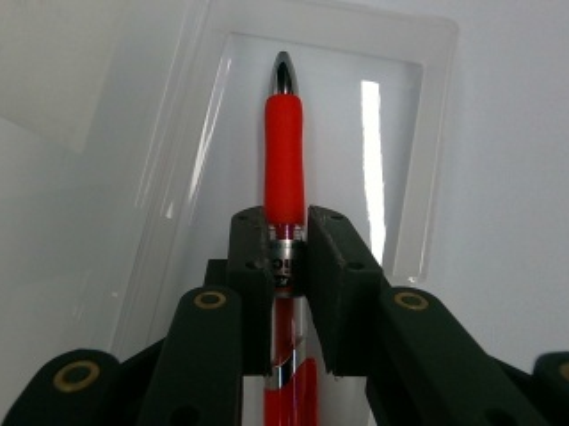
whats closer to the camera the pen at x=283, y=160 or the point at x=514, y=268
the pen at x=283, y=160
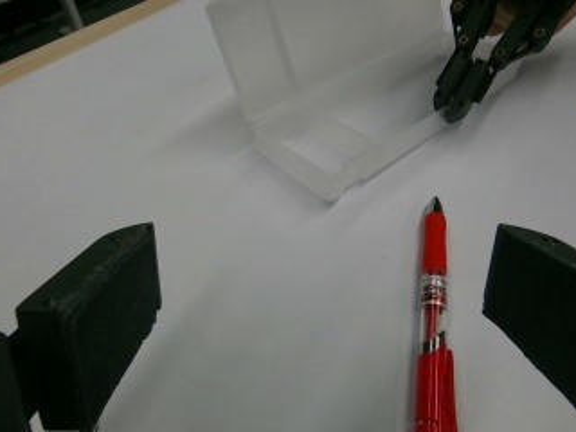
whats closer to the camera the point at x=562, y=146 or the red plastic pen at x=432, y=305
the red plastic pen at x=432, y=305
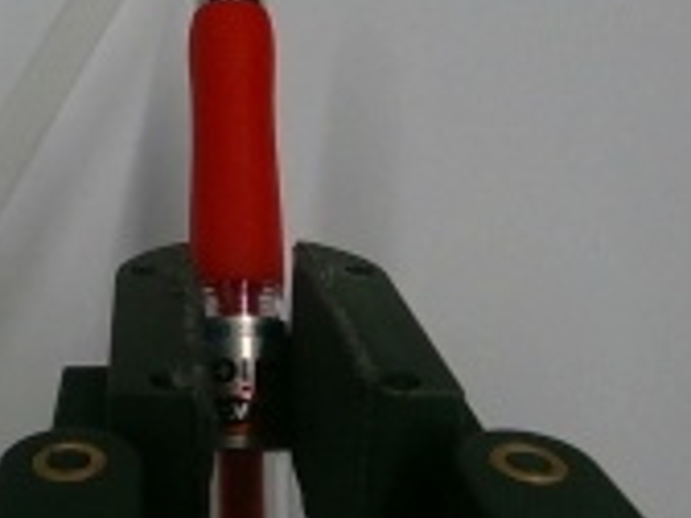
whats closer to the camera the red pen at x=232, y=145 or the point at x=442, y=413
the point at x=442, y=413
